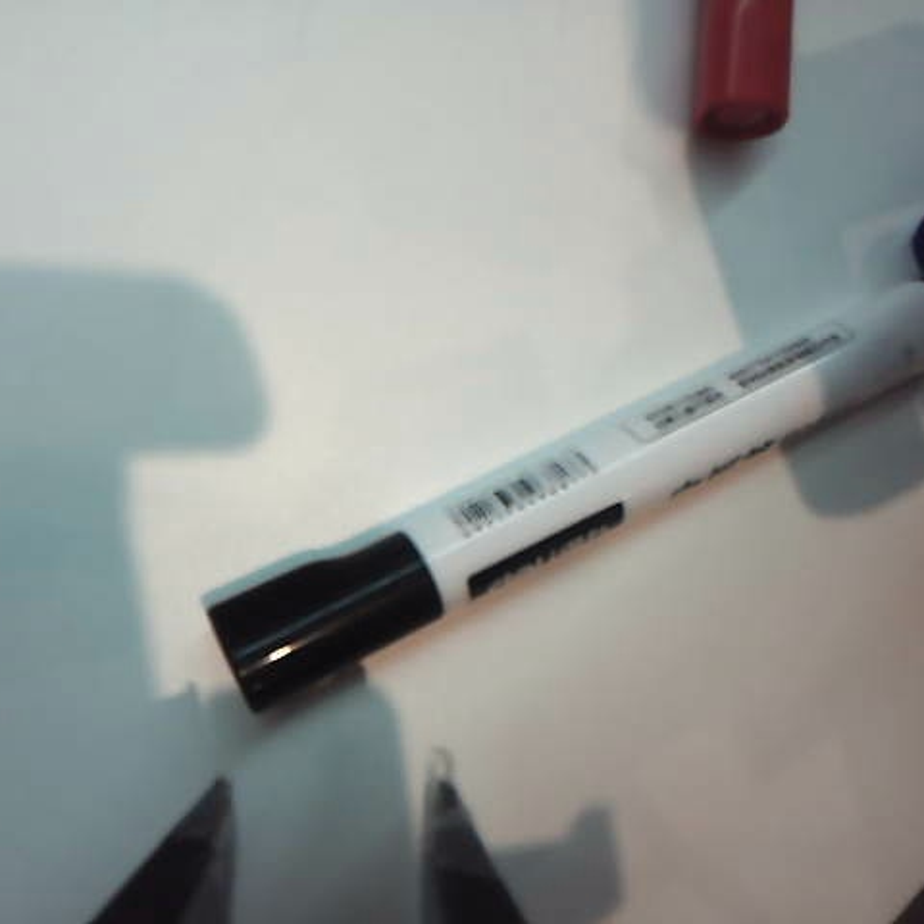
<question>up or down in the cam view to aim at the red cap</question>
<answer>up</answer>
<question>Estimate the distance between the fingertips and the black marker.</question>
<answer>about 2.3 inches</answer>
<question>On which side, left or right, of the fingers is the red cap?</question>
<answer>right</answer>
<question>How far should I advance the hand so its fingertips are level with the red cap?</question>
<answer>about 3.7 inches</answer>
